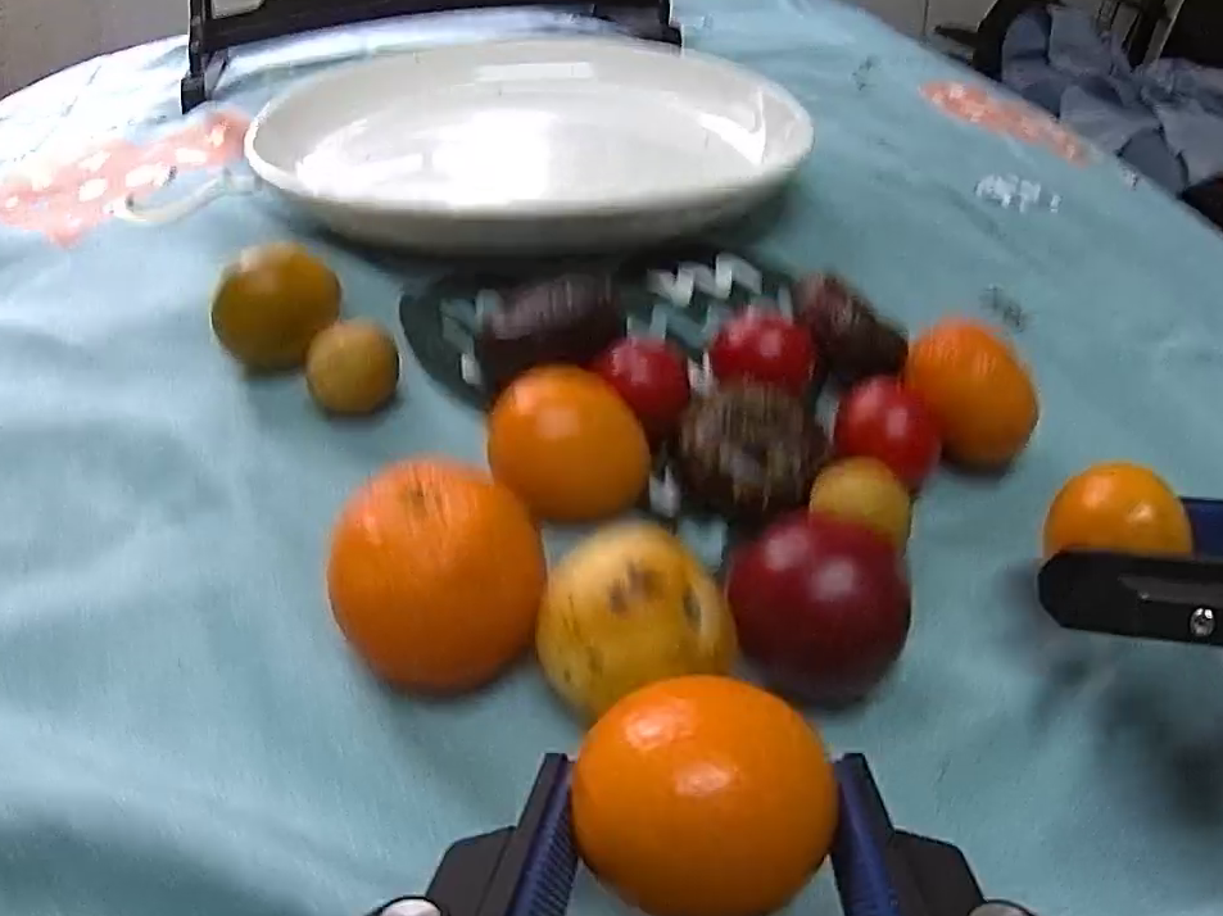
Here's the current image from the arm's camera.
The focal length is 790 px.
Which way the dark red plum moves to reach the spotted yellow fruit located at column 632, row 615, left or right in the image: left.
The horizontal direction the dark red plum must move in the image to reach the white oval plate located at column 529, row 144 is left.
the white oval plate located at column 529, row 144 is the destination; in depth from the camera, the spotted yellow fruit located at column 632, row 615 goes farther
